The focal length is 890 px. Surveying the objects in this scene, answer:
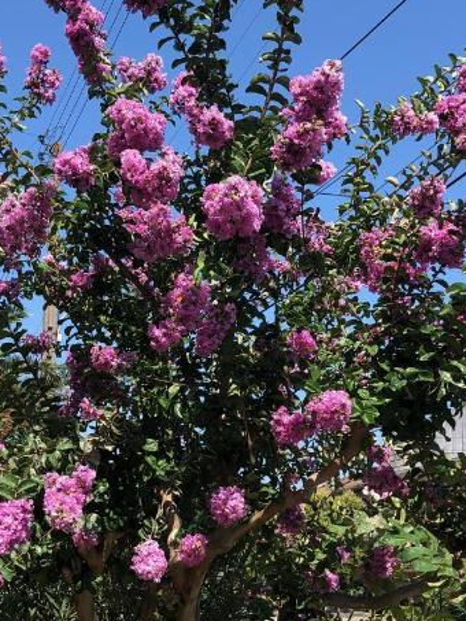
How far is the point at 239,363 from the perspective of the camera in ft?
9.37

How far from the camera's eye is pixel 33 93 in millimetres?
3681

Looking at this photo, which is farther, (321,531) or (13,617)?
(13,617)

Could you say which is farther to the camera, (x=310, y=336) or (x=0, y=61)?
(x=0, y=61)

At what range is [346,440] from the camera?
2981 millimetres

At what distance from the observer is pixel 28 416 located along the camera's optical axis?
10.3 feet

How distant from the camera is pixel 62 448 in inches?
105

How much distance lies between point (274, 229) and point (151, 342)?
21.0 inches

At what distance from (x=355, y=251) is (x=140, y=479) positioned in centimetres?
105

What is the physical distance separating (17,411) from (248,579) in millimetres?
1130

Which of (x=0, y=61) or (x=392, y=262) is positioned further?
(x=0, y=61)

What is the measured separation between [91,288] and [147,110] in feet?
2.26

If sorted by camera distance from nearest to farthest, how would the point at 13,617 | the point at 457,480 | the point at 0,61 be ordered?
the point at 457,480
the point at 0,61
the point at 13,617

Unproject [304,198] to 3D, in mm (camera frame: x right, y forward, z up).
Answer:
(243, 3034, 378)

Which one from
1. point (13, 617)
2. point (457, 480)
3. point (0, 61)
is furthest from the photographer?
point (13, 617)

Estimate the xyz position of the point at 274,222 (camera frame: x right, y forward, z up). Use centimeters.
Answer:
(13, 285, 28)

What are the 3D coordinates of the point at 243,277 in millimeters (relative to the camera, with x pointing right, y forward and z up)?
(33, 2865, 104)

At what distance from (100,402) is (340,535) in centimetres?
96

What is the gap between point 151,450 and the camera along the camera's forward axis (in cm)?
276

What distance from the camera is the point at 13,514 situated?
8.08 feet

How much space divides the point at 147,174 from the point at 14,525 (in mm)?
1064

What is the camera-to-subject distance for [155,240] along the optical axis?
264cm

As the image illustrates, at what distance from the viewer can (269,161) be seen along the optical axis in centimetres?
285
